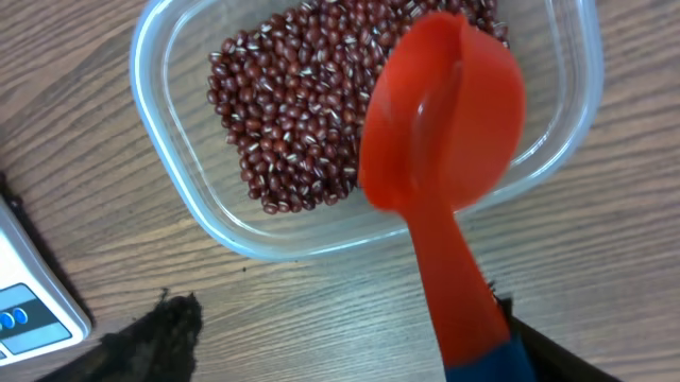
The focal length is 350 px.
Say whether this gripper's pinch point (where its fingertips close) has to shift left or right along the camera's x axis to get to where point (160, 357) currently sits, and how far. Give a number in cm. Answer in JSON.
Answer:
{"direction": "left", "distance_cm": 3.9}

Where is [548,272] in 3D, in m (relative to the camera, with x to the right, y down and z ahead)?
(0.128, 0.050, 0.207)

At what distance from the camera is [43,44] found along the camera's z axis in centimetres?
21.4

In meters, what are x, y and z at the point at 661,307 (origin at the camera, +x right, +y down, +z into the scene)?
(0.191, 0.070, 0.202)

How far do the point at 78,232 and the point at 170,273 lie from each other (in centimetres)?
7.5

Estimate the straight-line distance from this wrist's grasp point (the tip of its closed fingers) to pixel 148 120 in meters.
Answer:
0.104

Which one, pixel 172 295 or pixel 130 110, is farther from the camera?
pixel 172 295

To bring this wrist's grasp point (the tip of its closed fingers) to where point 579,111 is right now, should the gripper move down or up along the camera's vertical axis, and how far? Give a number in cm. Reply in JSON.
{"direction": "up", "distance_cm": 6.0}

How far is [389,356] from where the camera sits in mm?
241

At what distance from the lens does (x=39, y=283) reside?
0.245 meters

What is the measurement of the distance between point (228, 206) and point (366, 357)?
14.3 centimetres

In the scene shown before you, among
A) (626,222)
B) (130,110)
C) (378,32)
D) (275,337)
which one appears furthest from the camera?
(275,337)

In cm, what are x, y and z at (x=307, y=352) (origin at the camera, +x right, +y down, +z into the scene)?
(-2.2, 12.0, 25.1)

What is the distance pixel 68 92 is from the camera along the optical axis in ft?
0.723

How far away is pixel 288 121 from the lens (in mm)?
170

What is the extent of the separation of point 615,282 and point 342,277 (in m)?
0.163

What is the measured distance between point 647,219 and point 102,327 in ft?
1.254

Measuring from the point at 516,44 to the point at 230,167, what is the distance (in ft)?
0.577

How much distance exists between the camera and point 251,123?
16.9 cm

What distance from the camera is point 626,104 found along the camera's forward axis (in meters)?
0.175

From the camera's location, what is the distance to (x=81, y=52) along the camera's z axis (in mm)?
212

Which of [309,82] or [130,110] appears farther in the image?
[130,110]

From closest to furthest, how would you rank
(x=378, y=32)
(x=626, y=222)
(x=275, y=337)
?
(x=378, y=32) → (x=626, y=222) → (x=275, y=337)

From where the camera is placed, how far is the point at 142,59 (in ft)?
0.421

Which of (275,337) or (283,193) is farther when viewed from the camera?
(275,337)

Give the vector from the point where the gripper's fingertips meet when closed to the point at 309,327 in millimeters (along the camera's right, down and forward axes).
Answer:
(-19, 63, 149)

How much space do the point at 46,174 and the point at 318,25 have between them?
0.222 meters
